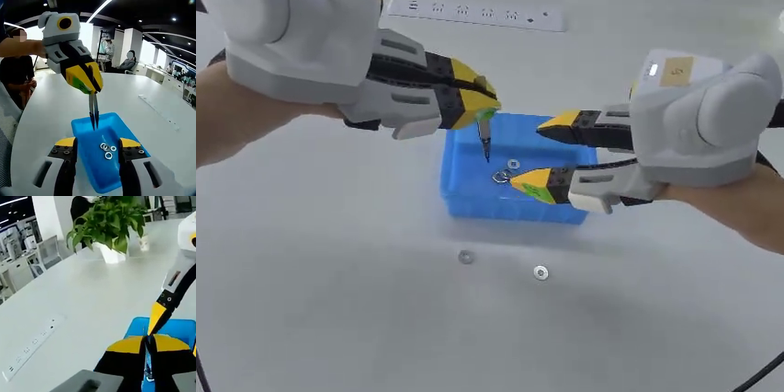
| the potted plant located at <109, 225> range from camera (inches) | 22.5 |
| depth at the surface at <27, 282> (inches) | 95.3 |
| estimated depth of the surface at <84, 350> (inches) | 13.1 |
